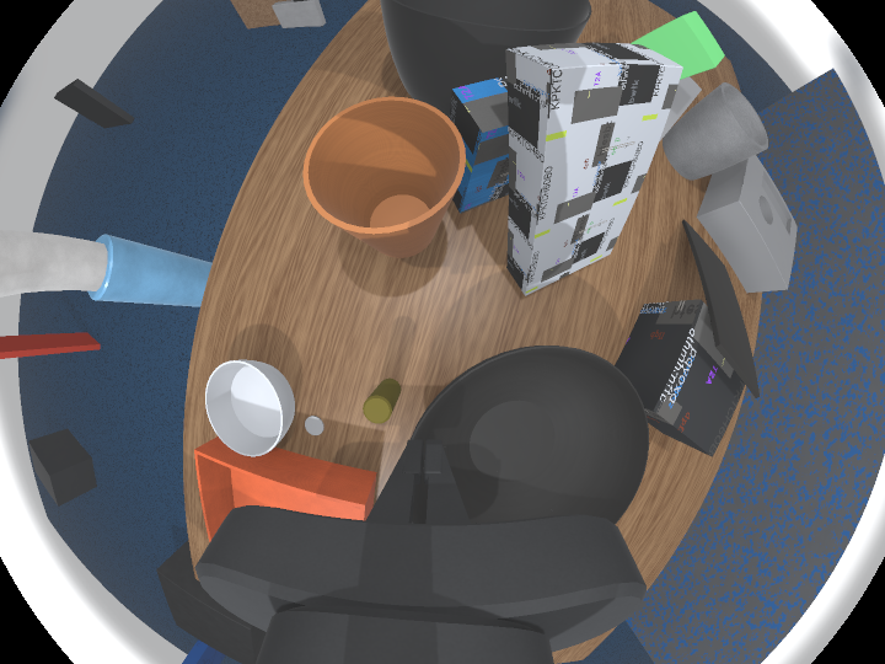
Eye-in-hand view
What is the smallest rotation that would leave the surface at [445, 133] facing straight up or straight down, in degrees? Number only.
82

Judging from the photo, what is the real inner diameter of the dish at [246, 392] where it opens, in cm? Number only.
8.1

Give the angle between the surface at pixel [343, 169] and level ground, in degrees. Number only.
83

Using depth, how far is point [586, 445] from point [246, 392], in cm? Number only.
31.7

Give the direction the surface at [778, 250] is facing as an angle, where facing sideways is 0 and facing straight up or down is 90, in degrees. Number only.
90

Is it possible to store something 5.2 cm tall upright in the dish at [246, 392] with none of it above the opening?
no

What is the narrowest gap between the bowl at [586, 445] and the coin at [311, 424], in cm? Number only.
9.4

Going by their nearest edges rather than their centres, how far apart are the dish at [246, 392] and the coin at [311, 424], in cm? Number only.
1.2

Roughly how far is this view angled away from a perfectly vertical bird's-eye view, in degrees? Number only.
3

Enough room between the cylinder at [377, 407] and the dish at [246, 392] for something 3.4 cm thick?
yes

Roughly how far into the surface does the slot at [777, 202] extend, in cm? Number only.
0.8

